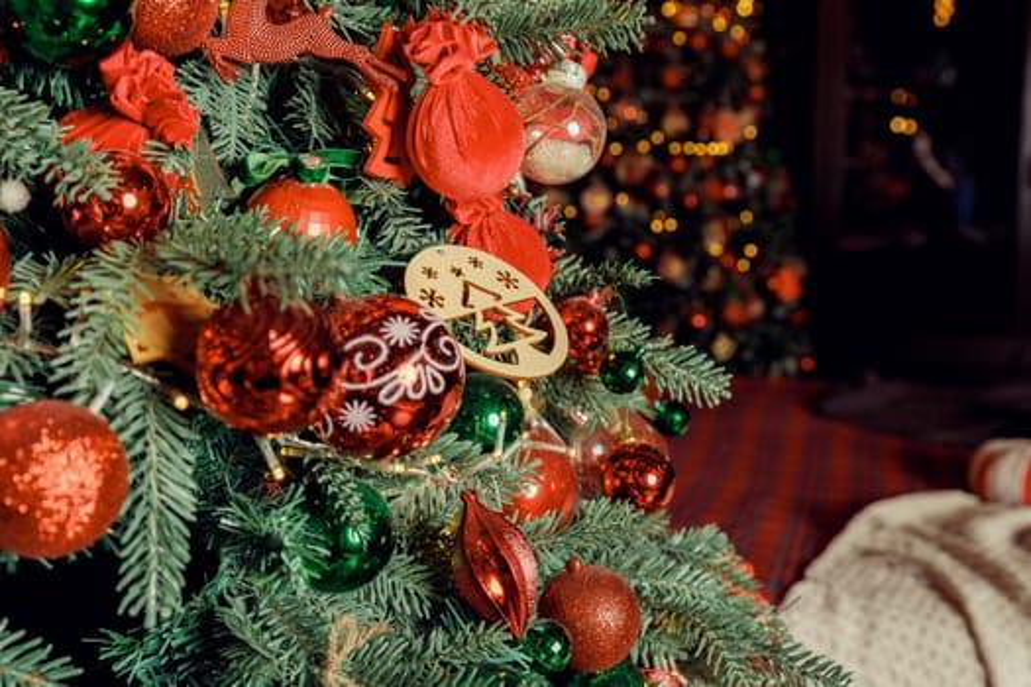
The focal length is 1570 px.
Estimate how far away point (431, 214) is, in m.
0.940
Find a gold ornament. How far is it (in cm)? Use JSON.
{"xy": [491, 309], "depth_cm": 86.2}
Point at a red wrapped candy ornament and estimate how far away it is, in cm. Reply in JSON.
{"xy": [460, 112], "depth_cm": 84.3}
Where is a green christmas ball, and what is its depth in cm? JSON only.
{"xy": [348, 538], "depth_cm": 74.8}
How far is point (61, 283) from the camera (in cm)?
72.3
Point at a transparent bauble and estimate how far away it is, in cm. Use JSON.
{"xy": [560, 126], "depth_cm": 96.7}
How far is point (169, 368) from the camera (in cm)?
73.8
